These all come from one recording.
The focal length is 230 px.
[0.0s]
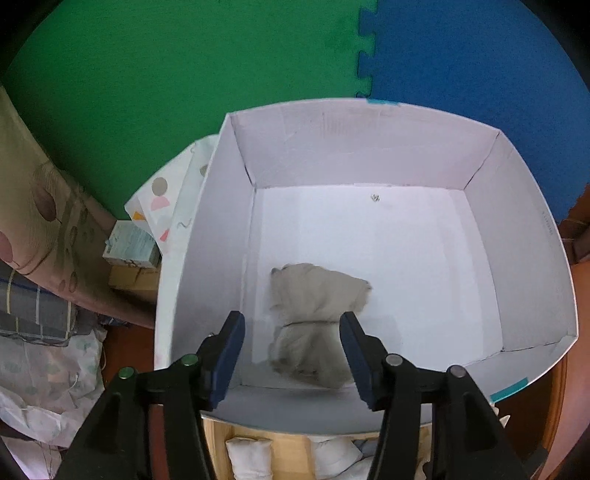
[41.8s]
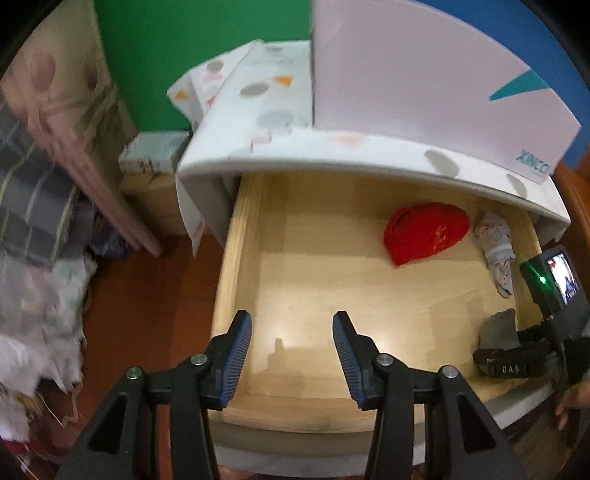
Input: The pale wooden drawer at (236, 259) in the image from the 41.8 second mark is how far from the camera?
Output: 185 mm
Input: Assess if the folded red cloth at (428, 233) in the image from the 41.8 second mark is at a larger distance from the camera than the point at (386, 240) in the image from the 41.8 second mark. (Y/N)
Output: N
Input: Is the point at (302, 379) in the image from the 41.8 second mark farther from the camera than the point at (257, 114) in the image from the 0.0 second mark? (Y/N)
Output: Y
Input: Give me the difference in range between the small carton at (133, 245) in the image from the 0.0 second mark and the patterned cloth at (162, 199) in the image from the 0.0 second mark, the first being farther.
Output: 171 mm
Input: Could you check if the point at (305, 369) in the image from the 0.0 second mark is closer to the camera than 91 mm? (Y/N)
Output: N
